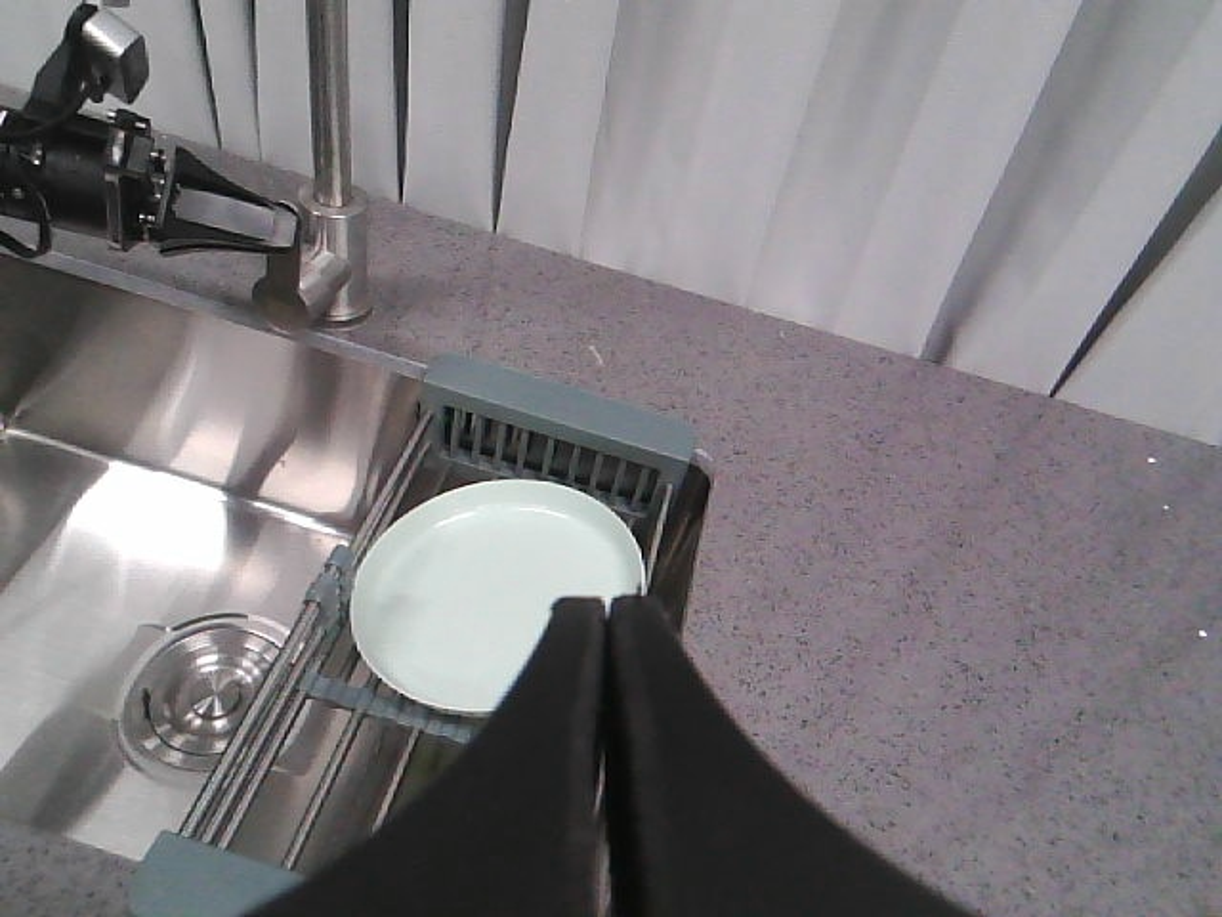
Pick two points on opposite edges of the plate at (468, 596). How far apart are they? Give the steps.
True size ≈ 17.8 cm
Opposite edges: (374, 672), (591, 497)
Size in pixels = sqrt((591 - 374)^2 + (672 - 497)^2) = 279 px
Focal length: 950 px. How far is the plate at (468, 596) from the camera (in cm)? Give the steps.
Depth = focal length * true size / size in pixels = 950 * 17.8 / 279 = 60.6 cm
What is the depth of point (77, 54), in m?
0.494
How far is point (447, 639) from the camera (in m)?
0.582
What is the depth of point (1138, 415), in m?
0.746
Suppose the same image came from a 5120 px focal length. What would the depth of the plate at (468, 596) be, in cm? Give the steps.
Depth = focal length * true size / size in pixels = 5120 * 17.8 / 279 = 326.7 cm
